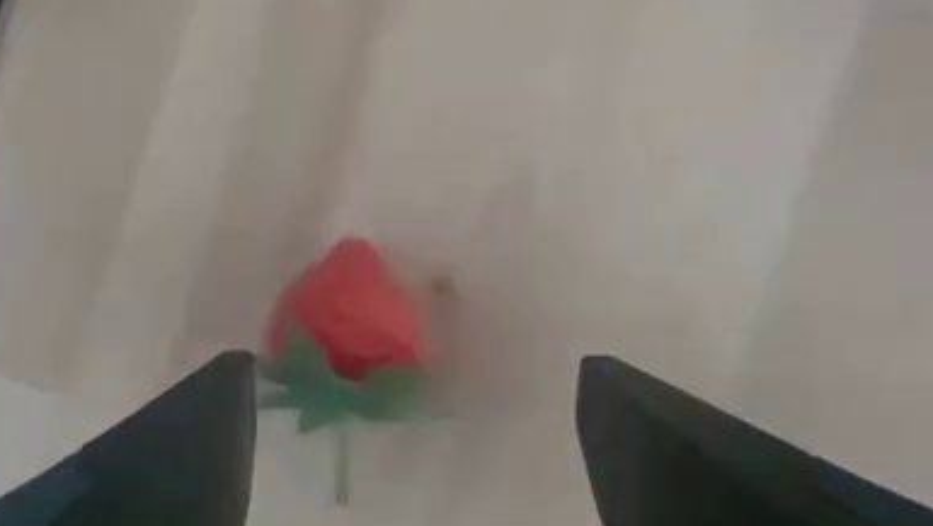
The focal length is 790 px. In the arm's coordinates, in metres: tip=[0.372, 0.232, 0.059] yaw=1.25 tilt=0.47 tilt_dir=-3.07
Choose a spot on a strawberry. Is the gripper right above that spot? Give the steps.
Strawberry: pixel (350, 311)
Going straight down, the gripper lands at: (458, 369)
Gap right in the image ~ -0.022 m
Gap up in the image ~ 0.013 m
Image right, in the arm's axes = (cos(yaw), sin(yaw)) = (cos(1.25), sin(1.25)) = (0.315, 0.949)
Image up, in the arm's axes = (-sin(yaw), cos(yaw)) = (-0.949, 0.315)
Move = gap right * image right + gap up * image up = -0.022 * (0.315, 0.949) + 0.013 * (-0.949, 0.315) = (-0.019, -0.017) m
Goal = tip + move = (0.372, 0.232) + (-0.019, -0.017) = (0.353, 0.215) m
Length of the move = sqrt((-0.019)**2 + (-0.017)**2) = 0.025 m
Lined up (within 0.02 m)? 0.025 >= 0.02, so no
